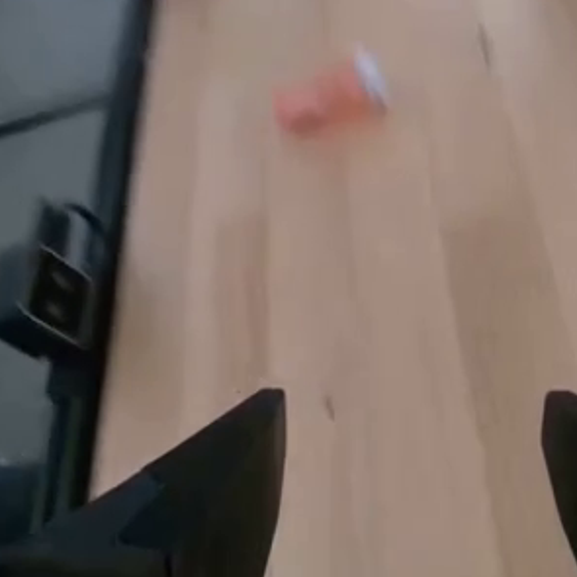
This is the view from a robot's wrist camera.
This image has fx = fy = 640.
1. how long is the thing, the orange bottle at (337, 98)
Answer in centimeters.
6.7 centimeters.
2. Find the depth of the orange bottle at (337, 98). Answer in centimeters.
37.7 centimeters.
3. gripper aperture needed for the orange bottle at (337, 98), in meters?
0.031 meters.
